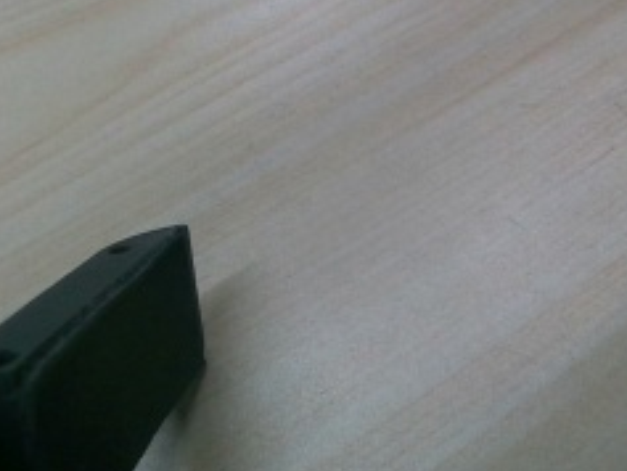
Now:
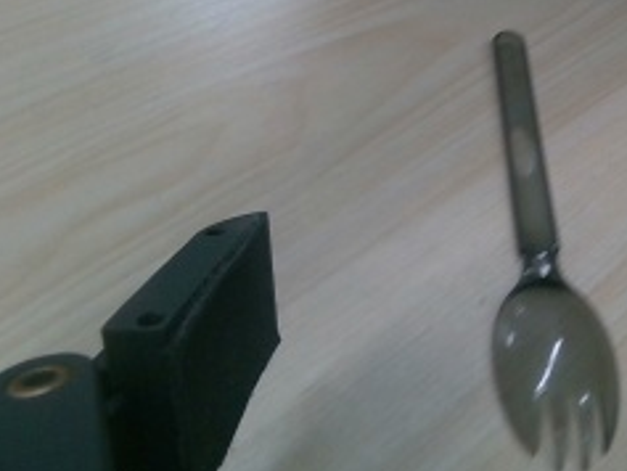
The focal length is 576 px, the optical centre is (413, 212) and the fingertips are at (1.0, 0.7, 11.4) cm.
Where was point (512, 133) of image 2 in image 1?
out of view
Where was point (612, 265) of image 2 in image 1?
out of view
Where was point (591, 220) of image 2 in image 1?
out of view
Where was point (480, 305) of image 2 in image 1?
out of view
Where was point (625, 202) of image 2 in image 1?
out of view
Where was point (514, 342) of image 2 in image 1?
out of view
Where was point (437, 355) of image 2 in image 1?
[618, 181]
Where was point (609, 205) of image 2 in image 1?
out of view
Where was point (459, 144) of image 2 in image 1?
out of view
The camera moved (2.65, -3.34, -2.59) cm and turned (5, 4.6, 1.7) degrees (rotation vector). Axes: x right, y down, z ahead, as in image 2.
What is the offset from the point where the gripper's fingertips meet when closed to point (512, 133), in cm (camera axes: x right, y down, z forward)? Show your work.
In image 1: out of view, so can't triangulate
Estimated depth ~ 17.9 cm
Right of the camera = (x - centre x) * depth / focal length = (512 - 413) * 17.9 / 576 = 3.1 cm
Down from the camera = (y - centre y) * depth / focal length = (133 - 212) * 17.9 / 576 = -2.5 cm
Offset = (right, down, depth) - fingertips = (3.1, -2.5, 17.9) - (1.0, 0.7, 11.4) = (2.1, -3.2, 6.5) cm
Between the fingers? no
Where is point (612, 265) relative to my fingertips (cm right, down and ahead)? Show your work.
In image 1: out of view, so can't triangulate
Estimated depth ~ 15.9 cm
Right of the camera = (x - centre x) * depth / focal length = (612 - 413) * 15.9 / 576 = 5.5 cm
Down from the camera = (y - centre y) * depth / focal length = (265 - 212) * 15.9 / 576 = 1.5 cm
Offset = (right, down, depth) - fingertips = (5.5, 1.5, 15.9) - (1.0, 0.7, 11.4) = (4.5, 0.8, 4.5) cm
Between the fingers? no
